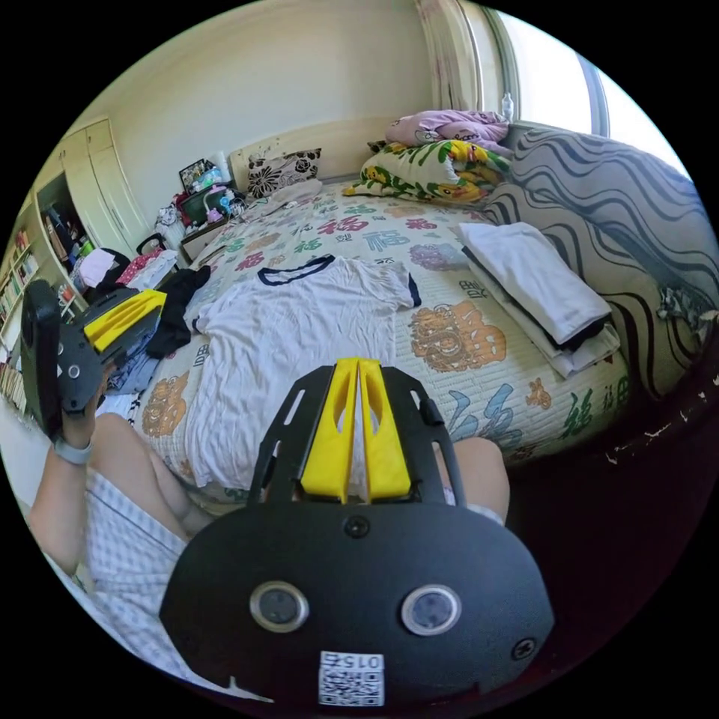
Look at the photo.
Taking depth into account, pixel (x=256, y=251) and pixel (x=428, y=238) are 65.7cm apart.
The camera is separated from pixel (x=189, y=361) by 42.7cm.
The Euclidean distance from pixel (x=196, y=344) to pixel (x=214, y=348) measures 9.8cm.
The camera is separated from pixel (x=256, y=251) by 72.8cm.
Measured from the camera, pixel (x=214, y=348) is 42.4cm away.
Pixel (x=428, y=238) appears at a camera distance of 59.2cm.
